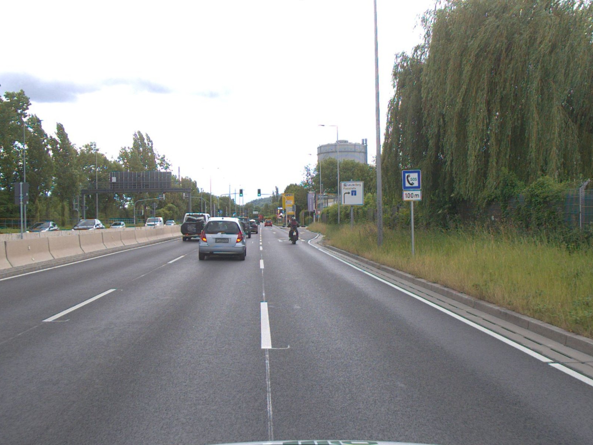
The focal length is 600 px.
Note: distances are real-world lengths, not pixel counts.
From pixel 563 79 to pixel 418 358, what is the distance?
1869cm

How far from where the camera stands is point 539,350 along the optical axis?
7.31 meters

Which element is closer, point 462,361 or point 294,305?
point 462,361

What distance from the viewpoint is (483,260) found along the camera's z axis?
518 inches

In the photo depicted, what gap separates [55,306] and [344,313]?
5.08 m

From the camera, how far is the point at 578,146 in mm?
24093

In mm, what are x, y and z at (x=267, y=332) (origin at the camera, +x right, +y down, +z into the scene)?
(-414, 1468, 8423)

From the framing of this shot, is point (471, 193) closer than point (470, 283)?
No

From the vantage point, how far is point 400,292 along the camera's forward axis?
1295 cm

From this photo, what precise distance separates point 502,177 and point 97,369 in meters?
17.6

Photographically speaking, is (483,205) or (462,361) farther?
(483,205)

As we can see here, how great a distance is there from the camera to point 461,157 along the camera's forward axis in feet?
77.6

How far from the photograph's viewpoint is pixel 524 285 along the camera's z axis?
10086mm

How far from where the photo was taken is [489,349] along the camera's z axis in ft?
24.0

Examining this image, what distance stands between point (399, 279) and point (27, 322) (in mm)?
9588

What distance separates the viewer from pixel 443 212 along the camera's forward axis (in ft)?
84.7

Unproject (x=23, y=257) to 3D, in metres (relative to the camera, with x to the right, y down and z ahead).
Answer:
(-8.26, 1.00, 18.17)

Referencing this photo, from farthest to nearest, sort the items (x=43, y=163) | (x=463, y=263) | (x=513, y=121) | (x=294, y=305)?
(x=43, y=163)
(x=513, y=121)
(x=463, y=263)
(x=294, y=305)

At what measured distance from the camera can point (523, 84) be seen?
73.9 feet

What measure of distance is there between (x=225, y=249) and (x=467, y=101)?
10584mm

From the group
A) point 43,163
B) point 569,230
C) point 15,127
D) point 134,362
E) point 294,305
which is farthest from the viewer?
point 43,163

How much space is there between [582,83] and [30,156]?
6387 centimetres

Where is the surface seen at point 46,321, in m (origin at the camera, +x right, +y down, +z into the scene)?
(-3.72, 1.40, 8.92)
